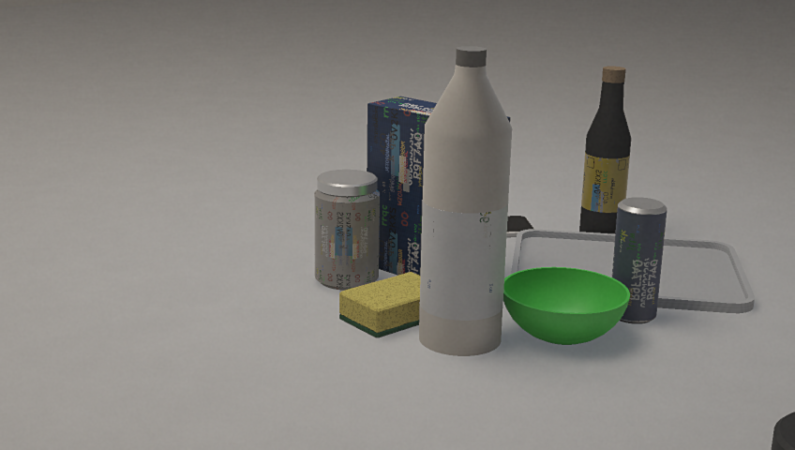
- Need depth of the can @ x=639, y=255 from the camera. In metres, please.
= 1.20
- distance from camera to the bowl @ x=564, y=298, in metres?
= 1.24
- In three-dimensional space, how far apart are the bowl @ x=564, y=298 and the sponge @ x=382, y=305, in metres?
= 0.21
